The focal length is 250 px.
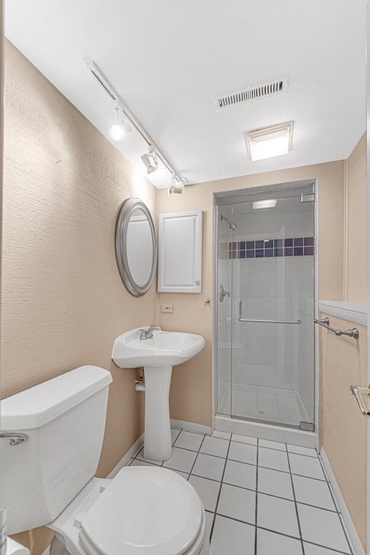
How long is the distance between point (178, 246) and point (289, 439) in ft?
5.62

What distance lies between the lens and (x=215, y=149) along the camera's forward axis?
5.40 ft

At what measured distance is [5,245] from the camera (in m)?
0.91

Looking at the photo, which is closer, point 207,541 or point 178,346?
point 207,541

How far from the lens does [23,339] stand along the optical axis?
99 cm

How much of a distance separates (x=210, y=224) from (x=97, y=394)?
1.50 m

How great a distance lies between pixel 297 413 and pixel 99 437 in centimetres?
156

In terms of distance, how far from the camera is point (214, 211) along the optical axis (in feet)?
6.95

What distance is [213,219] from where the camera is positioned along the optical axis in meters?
2.10

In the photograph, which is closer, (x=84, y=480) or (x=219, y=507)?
(x=84, y=480)

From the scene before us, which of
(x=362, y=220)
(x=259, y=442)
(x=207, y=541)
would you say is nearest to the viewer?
(x=207, y=541)

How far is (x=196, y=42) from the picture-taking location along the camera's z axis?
37.8 inches

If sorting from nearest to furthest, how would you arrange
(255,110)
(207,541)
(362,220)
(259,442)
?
(207,541), (255,110), (362,220), (259,442)

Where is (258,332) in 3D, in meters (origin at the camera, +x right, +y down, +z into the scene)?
(0.64, 0.48, 2.22)

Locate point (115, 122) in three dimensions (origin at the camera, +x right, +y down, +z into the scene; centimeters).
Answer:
(-32, -72, 118)

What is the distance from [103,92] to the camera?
118cm

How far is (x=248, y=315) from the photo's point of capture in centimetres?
223

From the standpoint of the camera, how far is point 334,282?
70.8 inches

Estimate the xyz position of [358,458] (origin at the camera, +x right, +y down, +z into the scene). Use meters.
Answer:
(0.79, 0.83, 1.16)

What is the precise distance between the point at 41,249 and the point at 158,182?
1.28 metres

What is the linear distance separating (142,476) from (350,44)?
1.90m

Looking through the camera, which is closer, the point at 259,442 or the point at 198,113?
the point at 198,113

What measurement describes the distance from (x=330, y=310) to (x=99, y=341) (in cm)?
140
